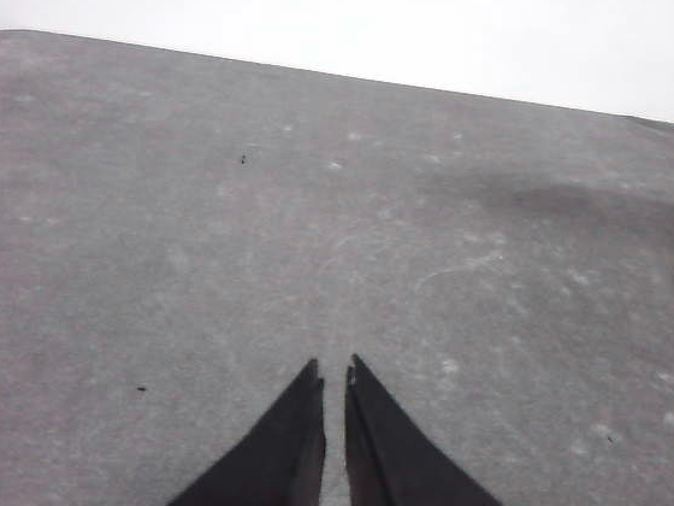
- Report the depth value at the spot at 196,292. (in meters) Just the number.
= 0.310
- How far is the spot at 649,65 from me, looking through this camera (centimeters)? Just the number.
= 68.9
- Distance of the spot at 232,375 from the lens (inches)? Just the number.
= 10.4
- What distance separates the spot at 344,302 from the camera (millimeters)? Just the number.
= 322
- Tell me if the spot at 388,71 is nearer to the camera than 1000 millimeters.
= yes
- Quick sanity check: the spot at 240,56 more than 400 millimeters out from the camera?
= yes
